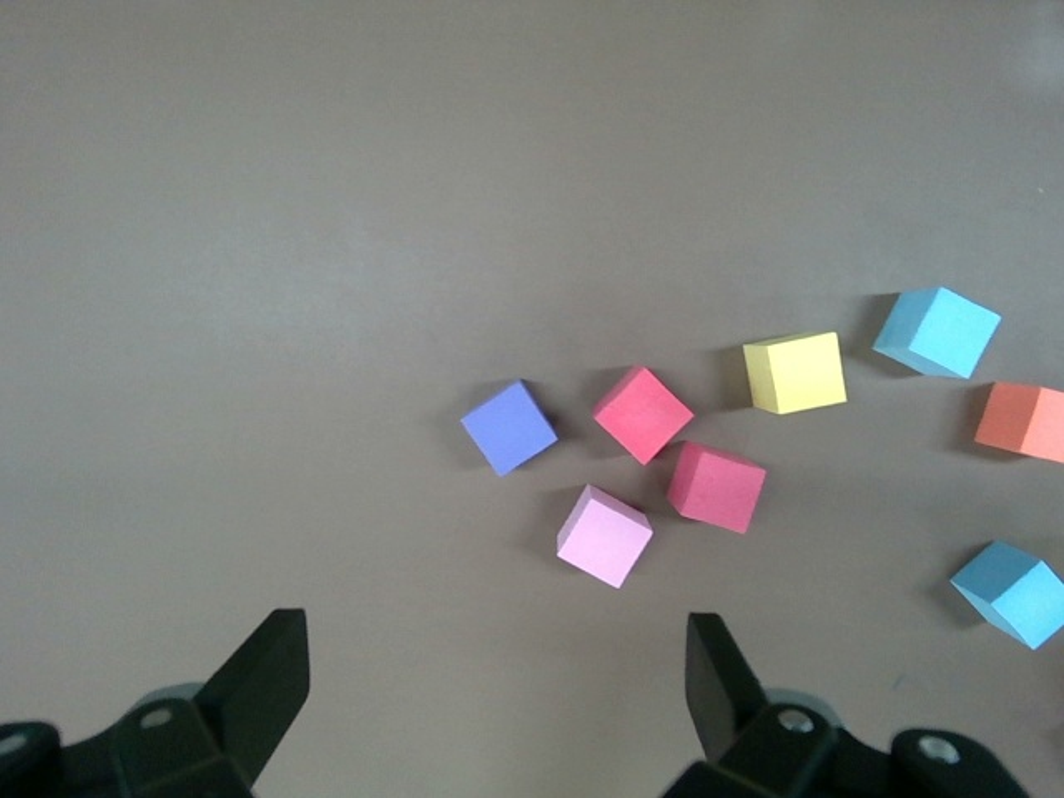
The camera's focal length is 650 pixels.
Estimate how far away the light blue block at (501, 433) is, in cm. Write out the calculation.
Real size ≈ 6.0 cm
Endpoints: (480, 448), (538, 409)
Apparent size = √((538 - 480)² + (448 - 409)²) = 70 px
Depth = focal length × real size / apparent size = 650 × 6.0 / 70 = 55.7 cm
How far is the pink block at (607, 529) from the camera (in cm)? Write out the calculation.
Real size ≈ 6.9 cm
Endpoints: (584, 571), (622, 503)
Apparent size = √((622 - 584)² + (571 - 503)²) = 78 px
Depth = focal length × real size / apparent size = 650 × 6.9 / 78 = 57.5 cm
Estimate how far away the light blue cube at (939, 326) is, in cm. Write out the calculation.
Real size ≈ 7.4 cm
Endpoints: (917, 371), (955, 295)
Apparent size = √((955 - 917)² + (371 - 295)²) = 85 px
Depth = focal length × real size / apparent size = 650 × 7.4 / 85 = 56.6 cm
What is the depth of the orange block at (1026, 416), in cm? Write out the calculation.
Real size ≈ 6.1 cm
Endpoints: (1018, 453), (1034, 386)
Apparent size = √((1034 - 1018)² + (453 - 386)²) = 69 px
Depth = focal length × real size / apparent size = 650 × 6.1 / 69 = 57.5 cm
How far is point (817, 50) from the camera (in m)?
0.583
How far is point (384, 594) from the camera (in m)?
0.629
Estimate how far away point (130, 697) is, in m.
0.636
